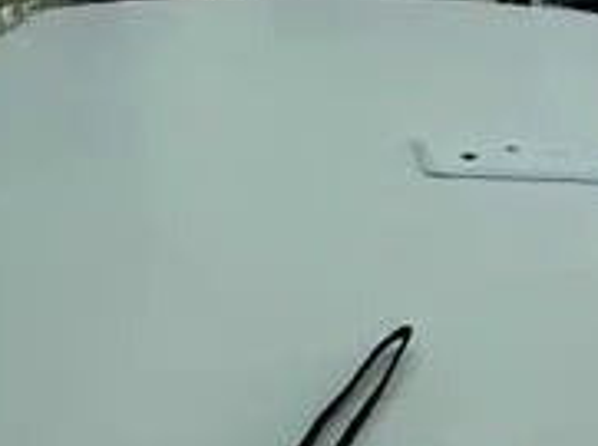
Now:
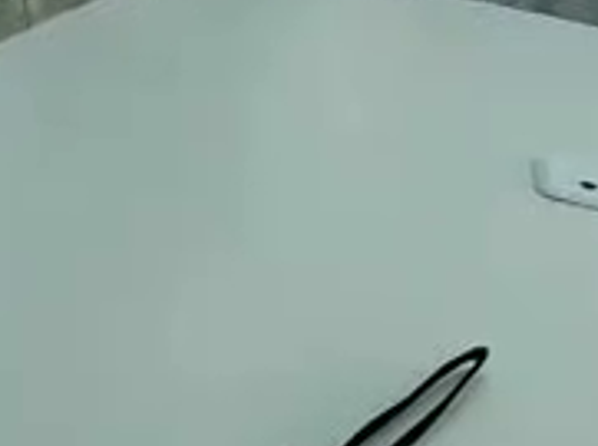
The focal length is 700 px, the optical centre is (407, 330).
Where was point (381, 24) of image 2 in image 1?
[240, 33]
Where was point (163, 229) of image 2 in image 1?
[82, 275]
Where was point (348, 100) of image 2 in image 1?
[226, 116]
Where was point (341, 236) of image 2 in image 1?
[250, 248]
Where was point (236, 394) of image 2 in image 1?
[190, 415]
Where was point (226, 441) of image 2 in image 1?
out of view
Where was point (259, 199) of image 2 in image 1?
[165, 228]
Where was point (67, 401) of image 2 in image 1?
out of view
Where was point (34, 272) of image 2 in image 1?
out of view
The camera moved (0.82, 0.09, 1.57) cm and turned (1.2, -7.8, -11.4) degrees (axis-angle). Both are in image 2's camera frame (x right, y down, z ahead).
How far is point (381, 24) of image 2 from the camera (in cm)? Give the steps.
In image 1: (240, 33)
Lens distortion: too large to triangulate
Estimated depth ≈ 65.8 cm
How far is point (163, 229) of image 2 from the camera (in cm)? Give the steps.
In image 1: (82, 275)
Lens distortion: too large to triangulate
Estimated depth ≈ 28.6 cm
